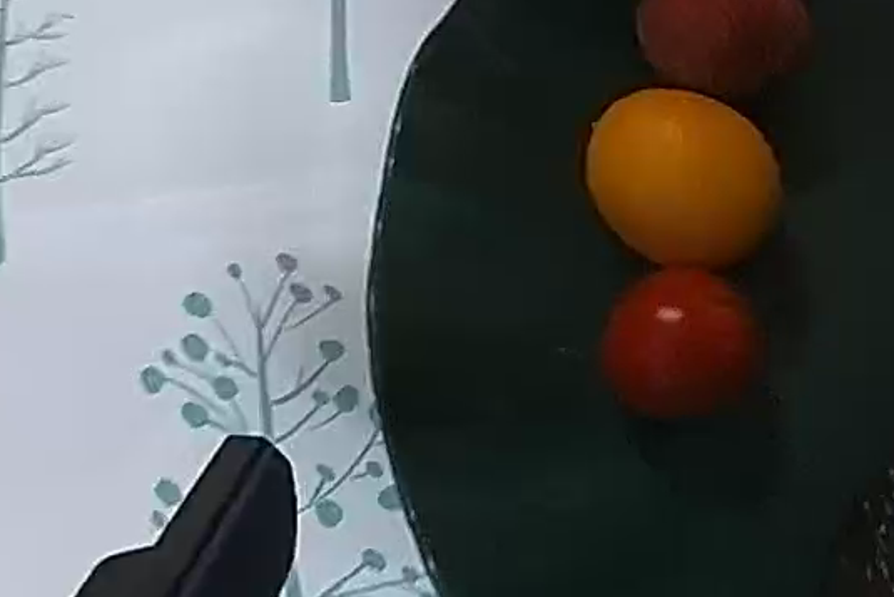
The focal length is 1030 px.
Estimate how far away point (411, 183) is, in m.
0.181
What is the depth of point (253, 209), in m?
0.204
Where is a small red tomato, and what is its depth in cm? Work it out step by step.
Position in the image: (677, 352)
Edges: (607, 379), (749, 308)
Size in pixels = √((749 − 607)² + (379 − 308)²) = 159 px
Physical size ≈ 2.7 cm
Distance from the camera = focal length × physical size / size in pixels = 1030 × 2.7 / 159 = 17.5 cm
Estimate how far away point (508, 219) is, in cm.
18.8
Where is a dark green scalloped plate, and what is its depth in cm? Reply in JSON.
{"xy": [630, 571], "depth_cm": 17.4}
